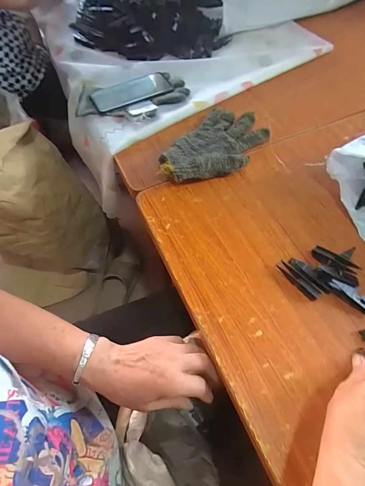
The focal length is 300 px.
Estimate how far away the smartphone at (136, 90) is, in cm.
60.1
